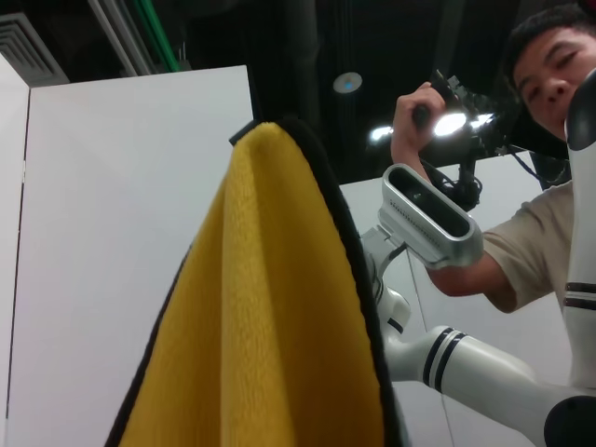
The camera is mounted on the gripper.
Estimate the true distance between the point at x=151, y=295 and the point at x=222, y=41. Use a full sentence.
The actual distance between the point at x=151, y=295 and the point at x=222, y=41 is close to 2.59 metres.
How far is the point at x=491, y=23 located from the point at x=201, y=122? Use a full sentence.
The point at x=201, y=122 lies at a distance from the point at x=491, y=23 of about 3.25 metres.
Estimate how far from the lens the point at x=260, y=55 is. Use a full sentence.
In this image, the depth of the point at x=260, y=55 is roughly 3.35 metres.
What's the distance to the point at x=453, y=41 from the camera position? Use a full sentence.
In camera coordinates, the point at x=453, y=41 has a depth of 3.84 metres.
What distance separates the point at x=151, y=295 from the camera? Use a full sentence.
The point at x=151, y=295 appears at a camera distance of 0.86 metres.
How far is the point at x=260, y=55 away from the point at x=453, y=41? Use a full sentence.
The actual distance between the point at x=260, y=55 and the point at x=453, y=41 is close to 1.38 metres.
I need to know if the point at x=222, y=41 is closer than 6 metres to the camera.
Yes.
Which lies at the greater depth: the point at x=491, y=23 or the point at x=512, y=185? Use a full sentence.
In this photo, of the point at x=491, y=23 and the point at x=512, y=185, the more distant one is the point at x=491, y=23.
